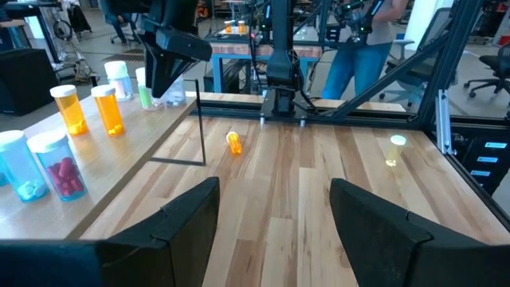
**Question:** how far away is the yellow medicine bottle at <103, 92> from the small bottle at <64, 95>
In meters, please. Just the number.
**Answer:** 0.050

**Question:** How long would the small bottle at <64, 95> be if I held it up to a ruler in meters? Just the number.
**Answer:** 0.065

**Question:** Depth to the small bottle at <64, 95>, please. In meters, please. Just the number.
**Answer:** 0.319

